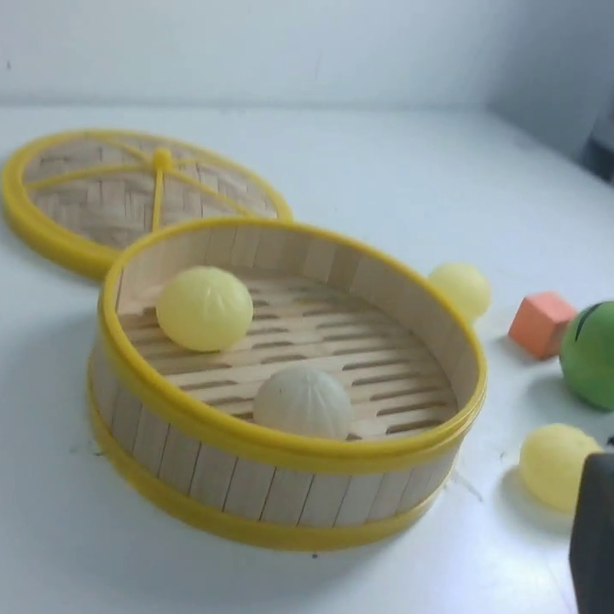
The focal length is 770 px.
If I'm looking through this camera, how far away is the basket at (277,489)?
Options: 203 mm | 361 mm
361 mm
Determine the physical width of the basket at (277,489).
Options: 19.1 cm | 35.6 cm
19.1 cm
